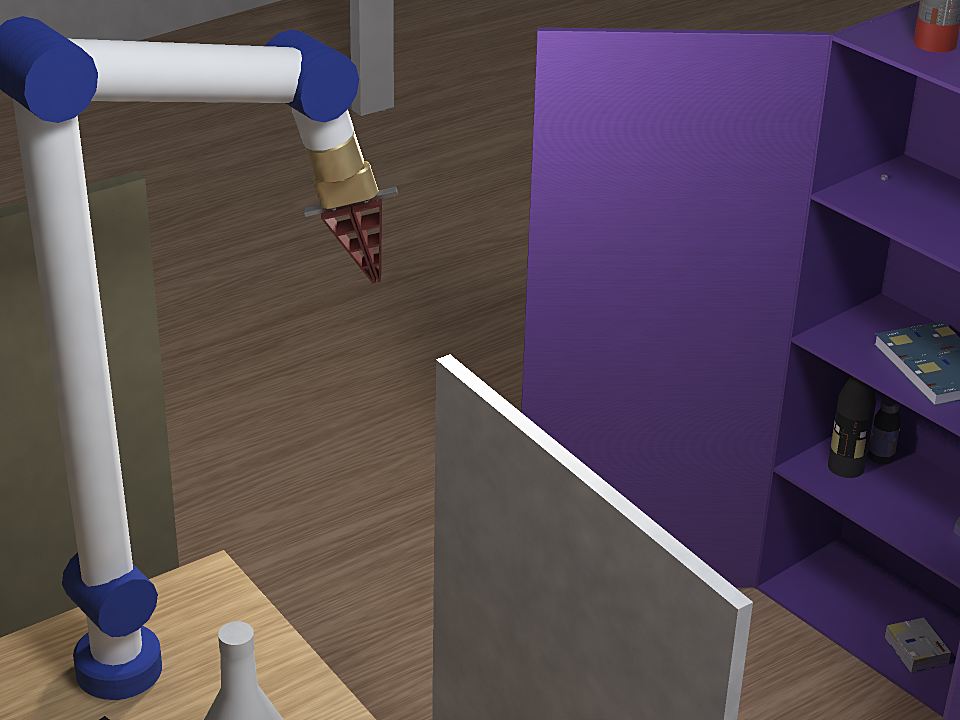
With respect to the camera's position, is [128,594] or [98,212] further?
[98,212]

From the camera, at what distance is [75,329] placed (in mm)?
1681

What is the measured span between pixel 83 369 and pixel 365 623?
4.727 feet

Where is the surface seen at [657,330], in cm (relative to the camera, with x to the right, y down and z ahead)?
(27.8, -4.6, 287.4)

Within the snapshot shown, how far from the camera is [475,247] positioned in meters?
4.136

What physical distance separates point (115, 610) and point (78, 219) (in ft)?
1.446

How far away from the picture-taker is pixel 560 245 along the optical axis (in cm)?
278.7

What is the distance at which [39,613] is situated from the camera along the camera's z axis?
221.4cm

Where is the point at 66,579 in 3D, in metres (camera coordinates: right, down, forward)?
(-0.425, 0.225, 1.884)

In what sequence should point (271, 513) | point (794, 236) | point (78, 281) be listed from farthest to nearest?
point (271, 513)
point (794, 236)
point (78, 281)

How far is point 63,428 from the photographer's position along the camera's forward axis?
1753 mm

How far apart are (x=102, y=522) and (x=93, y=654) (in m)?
0.186

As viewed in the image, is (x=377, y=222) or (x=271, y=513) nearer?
(x=377, y=222)

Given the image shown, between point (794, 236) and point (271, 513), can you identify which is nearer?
point (794, 236)

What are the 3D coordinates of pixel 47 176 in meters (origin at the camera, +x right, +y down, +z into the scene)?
(-0.375, -0.159, 1.593)

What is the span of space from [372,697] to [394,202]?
1653 millimetres

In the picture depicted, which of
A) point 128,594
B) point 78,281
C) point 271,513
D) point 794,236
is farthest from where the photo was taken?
point 271,513

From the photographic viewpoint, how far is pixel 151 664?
6.292 feet

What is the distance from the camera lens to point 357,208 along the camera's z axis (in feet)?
6.147

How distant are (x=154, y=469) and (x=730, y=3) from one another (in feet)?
11.651

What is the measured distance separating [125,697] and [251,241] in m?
2.312

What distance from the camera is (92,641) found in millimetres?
1904

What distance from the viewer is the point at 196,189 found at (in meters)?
4.337
